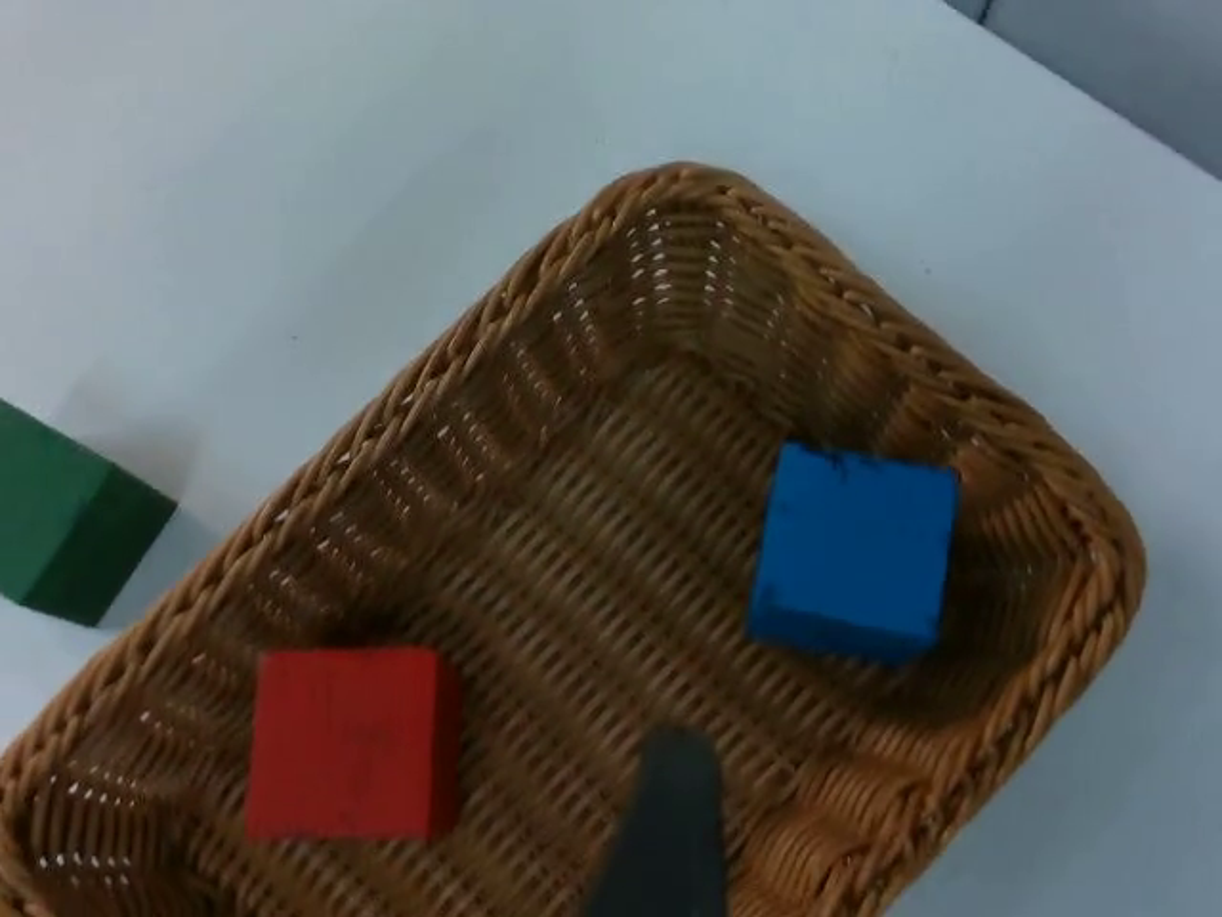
**Question:** Does a push to the right in the image carry the blue cube at pixel x=854, y=553 away from or toward the green cube at pixel x=83, y=520?
**Answer:** Away from

**Question:** Suppose the robot picks up the red cube at pixel x=358, y=726, then the green cube at pixel x=83, y=520. Which way does its hand move between the picks, right or left?
**Answer:** Left

**Question:** In the picture, is moving to the blue cube at pixel x=854, y=553 from the centre a move towards or away from the right edge?
**Answer:** Towards

